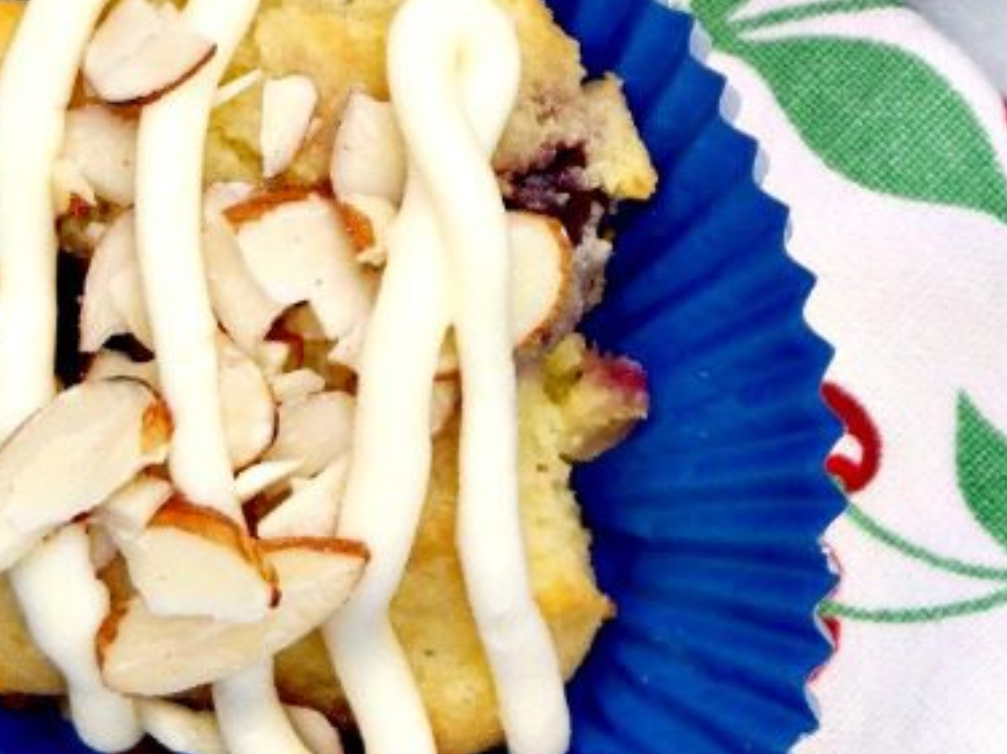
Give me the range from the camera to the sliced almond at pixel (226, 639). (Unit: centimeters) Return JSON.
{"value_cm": 24.9}
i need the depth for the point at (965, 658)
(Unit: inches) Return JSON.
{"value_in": 10.9}
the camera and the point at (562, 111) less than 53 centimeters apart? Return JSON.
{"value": true}
